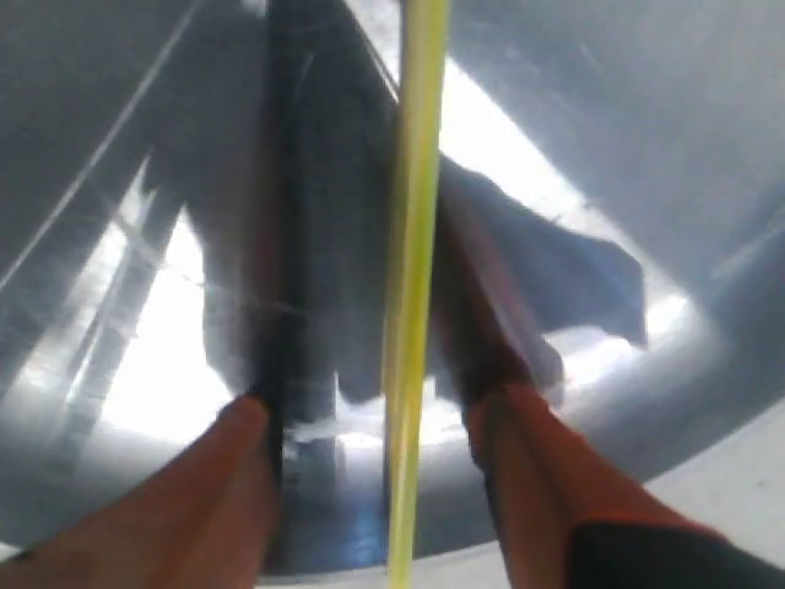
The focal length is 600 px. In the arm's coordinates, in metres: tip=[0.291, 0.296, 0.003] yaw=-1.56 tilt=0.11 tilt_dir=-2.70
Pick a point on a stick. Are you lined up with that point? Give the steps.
Stick: at (411, 308)
Going straight down, the gripper lands at: (385, 403)
Offset right in the picture ≈ 0.003 m
Offset up in the picture ≈ 0.029 m
Picture right, in the arm's axes = (cos(yaw), sin(yaw)) = (cos(-1.56), sin(-1.56)) = (0.011, -1.000)
Picture up, in the arm's axes = (-sin(yaw), cos(yaw)) = (1.000, 0.011)
Move = offset right · picture right + offset up · picture up = 0.003 · (0.011, -1.000) + 0.029 · (1.000, 0.011) = (0.029, -0.003) m
Goal = tip + move = (0.291, 0.296) + (0.029, -0.003) = (0.320, 0.293) m
Distance to move = √(0.029² + (-0.003)²) = 0.029 m
Lined up (within 0.02 m)? 0.029 ≥ 0.02, so no
